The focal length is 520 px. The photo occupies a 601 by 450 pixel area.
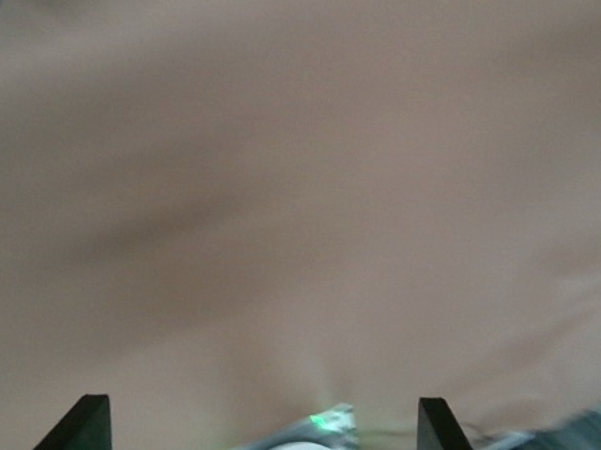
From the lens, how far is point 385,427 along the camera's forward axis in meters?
0.750

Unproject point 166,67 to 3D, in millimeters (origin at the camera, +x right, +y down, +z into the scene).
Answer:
(-112, -132, 430)

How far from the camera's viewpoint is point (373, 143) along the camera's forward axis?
1.755 ft

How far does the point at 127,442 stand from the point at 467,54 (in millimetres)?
562

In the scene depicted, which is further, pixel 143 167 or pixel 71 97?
pixel 143 167

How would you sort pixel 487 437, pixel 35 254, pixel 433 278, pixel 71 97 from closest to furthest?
pixel 71 97, pixel 35 254, pixel 433 278, pixel 487 437

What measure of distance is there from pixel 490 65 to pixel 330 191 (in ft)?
0.711

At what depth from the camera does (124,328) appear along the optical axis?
52.6 centimetres

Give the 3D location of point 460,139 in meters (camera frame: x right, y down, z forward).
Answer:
(0.177, -0.096, 0.573)

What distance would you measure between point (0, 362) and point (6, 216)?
0.499ft

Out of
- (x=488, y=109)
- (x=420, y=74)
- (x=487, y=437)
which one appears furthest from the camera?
(x=487, y=437)

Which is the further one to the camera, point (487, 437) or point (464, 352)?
point (487, 437)

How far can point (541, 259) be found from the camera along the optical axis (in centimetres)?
71.4

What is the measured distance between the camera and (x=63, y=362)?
517 millimetres

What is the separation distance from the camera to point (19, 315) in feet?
1.573

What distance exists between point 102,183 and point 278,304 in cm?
23.3

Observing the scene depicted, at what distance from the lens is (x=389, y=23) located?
1.588 ft

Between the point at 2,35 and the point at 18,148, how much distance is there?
8.8 cm

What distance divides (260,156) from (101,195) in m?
0.148

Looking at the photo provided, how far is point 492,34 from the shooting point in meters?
0.529

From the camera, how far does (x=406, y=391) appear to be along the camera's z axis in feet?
2.400

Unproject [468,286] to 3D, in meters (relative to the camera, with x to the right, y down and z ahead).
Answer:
(0.220, 0.080, 0.684)
